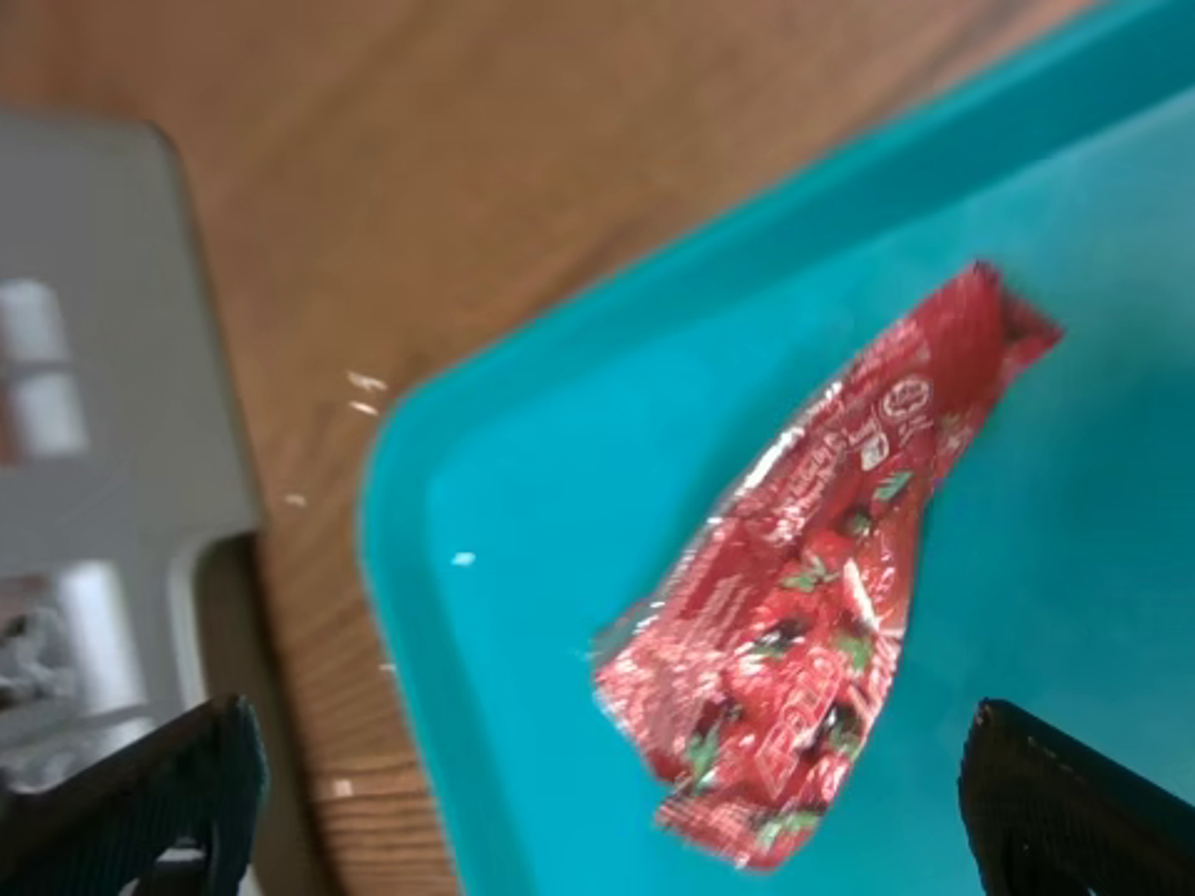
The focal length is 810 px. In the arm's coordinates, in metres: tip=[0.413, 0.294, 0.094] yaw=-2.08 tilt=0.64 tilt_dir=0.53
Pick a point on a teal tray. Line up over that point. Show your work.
Teal tray: pixel (1166, 576)
Where the gripper would land: (824, 581)
Error right in the picture ≈ 0.057 m
Error up in the picture ≈ 0.004 m
Picture right, in the arm's axes = (cos(yaw), sin(yaw)) = (cos(-2.08), sin(-2.08)) = (-0.487, -0.873)
Picture up, in the arm's axes = (-sin(yaw), cos(yaw)) = (0.873, -0.487)
Move = error right × picture right + error up × picture up = 0.057 × (-0.487, -0.873) + 0.004 × (0.873, -0.487) = (-0.024, -0.052) m
New position = tip + move = (0.413, 0.294) + (-0.024, -0.052) = (0.389, 0.242) m
Length of the move = √((-0.024)² + (-0.052)²) = 0.057 m
Lined up before moving (within 0.02 m)? 0.057 ≥ 0.02, so no
